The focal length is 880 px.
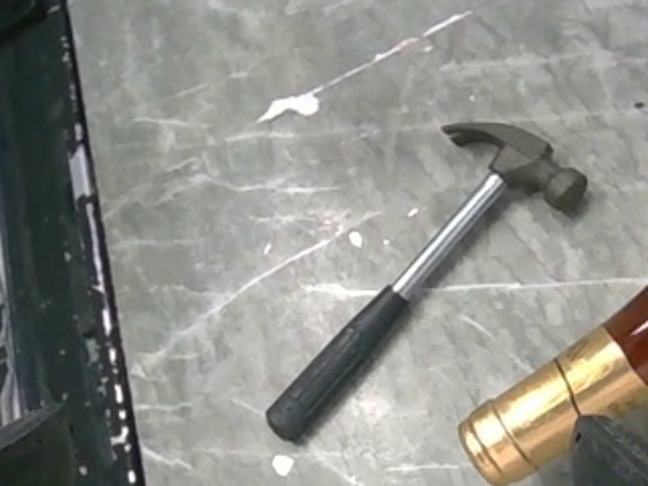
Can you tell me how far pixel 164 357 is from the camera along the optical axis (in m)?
0.428

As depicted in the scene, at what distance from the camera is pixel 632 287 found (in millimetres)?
340

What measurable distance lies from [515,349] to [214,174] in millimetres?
184

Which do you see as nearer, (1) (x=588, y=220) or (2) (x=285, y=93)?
(1) (x=588, y=220)

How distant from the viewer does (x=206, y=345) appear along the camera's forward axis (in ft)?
1.377

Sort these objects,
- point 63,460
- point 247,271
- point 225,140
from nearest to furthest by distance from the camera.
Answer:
point 63,460 < point 247,271 < point 225,140

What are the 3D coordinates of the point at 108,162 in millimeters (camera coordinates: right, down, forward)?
(-118, -43, 489)

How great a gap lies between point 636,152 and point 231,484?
226mm

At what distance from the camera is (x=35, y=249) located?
19.21 inches

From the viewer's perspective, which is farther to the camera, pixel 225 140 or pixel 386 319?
pixel 225 140

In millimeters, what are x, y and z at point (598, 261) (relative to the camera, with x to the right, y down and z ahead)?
(110, 8, 349)

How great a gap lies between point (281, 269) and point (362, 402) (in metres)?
0.079

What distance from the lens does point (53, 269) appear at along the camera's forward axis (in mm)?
479

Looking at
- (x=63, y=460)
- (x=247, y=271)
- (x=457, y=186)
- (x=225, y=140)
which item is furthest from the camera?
(x=225, y=140)

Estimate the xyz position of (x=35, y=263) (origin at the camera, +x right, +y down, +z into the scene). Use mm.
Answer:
(-158, 12, 485)

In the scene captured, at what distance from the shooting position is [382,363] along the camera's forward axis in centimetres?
37.6

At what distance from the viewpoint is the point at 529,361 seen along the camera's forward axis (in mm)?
348

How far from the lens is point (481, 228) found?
377 mm

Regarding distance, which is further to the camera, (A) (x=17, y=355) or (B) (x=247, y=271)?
(A) (x=17, y=355)

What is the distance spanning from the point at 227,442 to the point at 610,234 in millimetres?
191

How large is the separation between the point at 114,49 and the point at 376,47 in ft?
0.550

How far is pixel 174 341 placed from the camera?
42.9 cm

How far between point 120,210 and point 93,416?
4.34 inches
